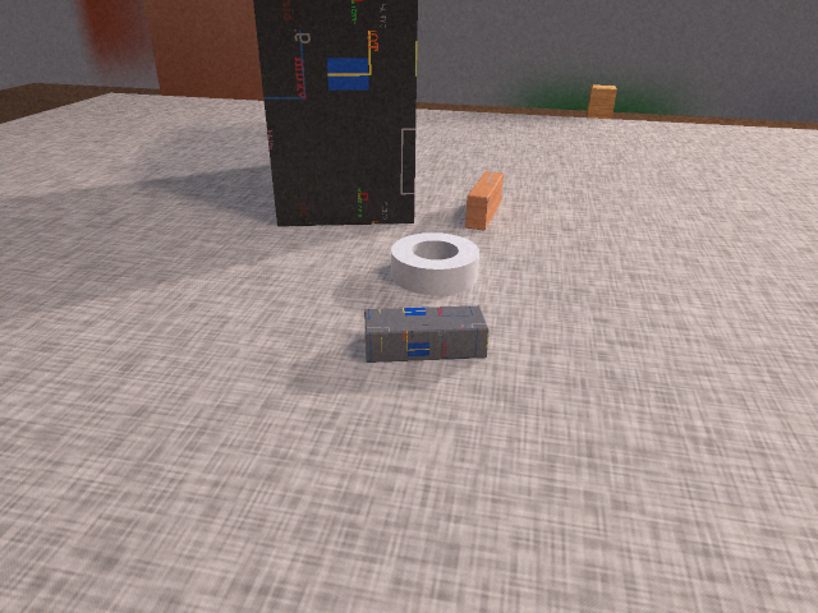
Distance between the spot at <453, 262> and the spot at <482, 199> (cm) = 10.6 cm
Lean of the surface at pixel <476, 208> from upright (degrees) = 0°
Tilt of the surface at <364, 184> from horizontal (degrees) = 90°
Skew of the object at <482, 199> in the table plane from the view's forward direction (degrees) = 18°
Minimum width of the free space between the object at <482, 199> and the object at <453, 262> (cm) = 6.0 cm
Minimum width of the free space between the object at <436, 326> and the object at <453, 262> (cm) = 4.8 cm
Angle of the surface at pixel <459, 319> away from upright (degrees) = 90°
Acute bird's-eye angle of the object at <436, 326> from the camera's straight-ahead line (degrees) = 85°
